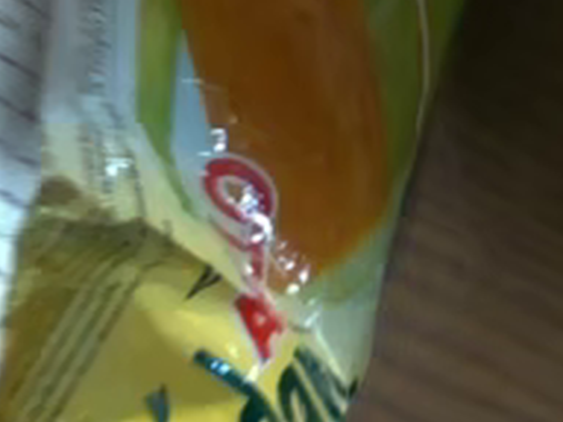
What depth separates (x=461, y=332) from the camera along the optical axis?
5.59 inches

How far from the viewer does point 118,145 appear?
101 millimetres

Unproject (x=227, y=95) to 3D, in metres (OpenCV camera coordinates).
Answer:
(-0.005, -0.011, 0.089)

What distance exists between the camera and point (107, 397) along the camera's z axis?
0.357 ft

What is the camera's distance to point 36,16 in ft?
0.386

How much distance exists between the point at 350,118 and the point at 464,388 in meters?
0.067

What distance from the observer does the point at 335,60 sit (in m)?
0.090

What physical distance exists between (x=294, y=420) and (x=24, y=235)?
4.4 centimetres

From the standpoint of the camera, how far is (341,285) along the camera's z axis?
0.101m

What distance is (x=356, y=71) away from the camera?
9.1 cm

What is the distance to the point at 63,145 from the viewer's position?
12.1 centimetres

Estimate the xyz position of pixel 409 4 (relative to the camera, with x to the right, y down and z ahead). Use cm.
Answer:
(1.2, -2.0, 9.2)

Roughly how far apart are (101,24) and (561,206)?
2.85 inches

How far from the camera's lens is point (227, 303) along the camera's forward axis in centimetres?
11.2

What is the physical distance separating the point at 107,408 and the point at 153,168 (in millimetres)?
29

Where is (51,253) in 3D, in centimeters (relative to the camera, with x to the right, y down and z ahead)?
(-3.0, 0.5, 12.0)

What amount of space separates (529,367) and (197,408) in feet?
0.181
